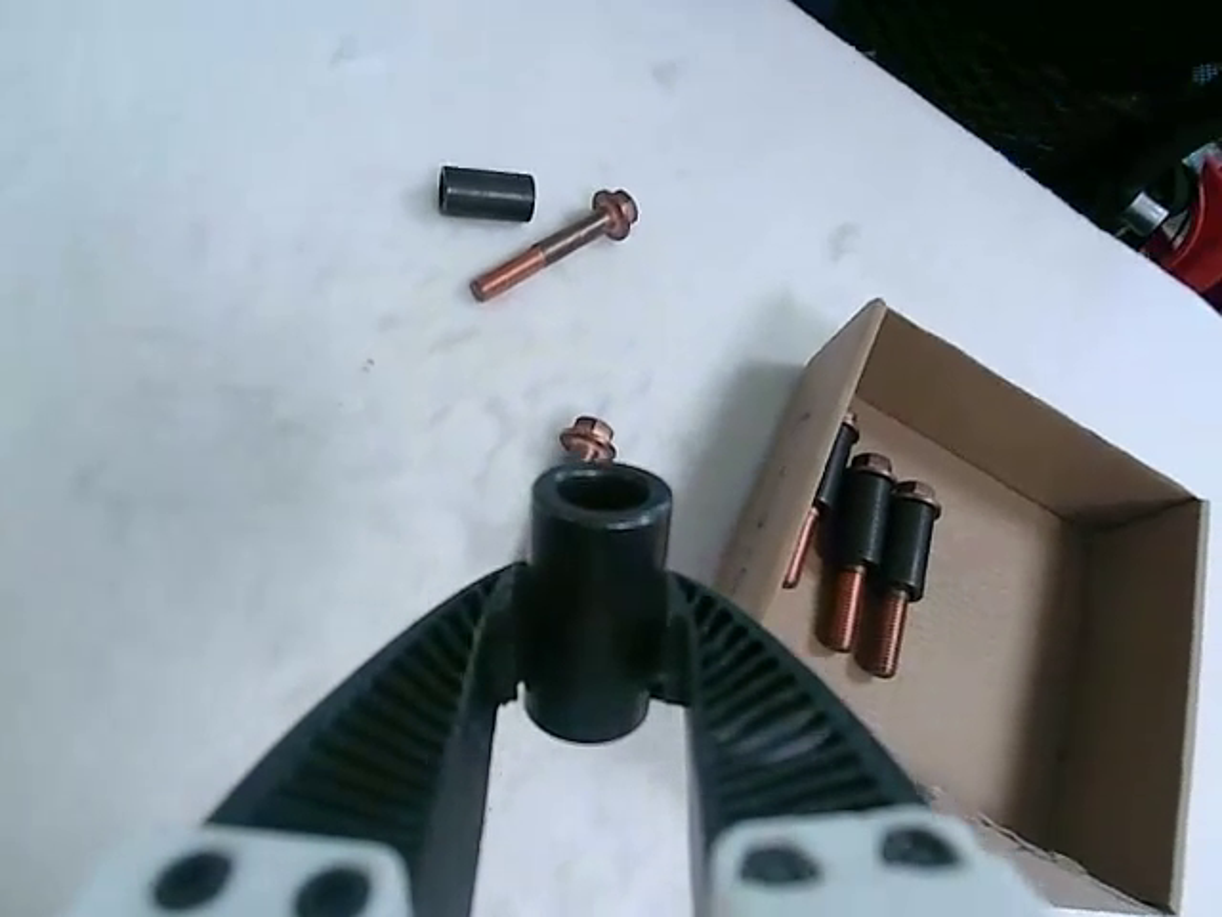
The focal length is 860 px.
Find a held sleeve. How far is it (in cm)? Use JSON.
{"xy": [602, 545], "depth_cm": 11.6}
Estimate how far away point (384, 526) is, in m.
0.287
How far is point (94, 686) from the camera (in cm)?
24.6
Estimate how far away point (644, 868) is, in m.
0.283
